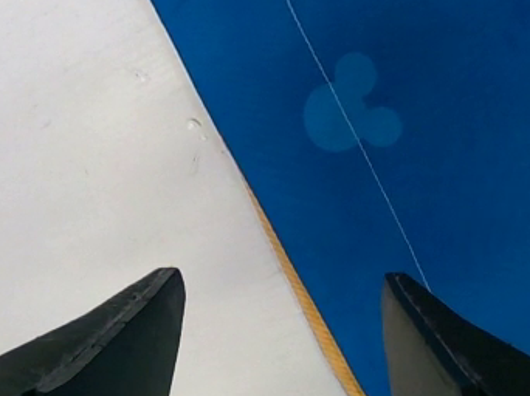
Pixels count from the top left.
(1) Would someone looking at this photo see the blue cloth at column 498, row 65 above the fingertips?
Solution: yes
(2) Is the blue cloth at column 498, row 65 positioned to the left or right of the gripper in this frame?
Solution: right
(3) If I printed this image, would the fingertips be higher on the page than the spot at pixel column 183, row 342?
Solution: yes
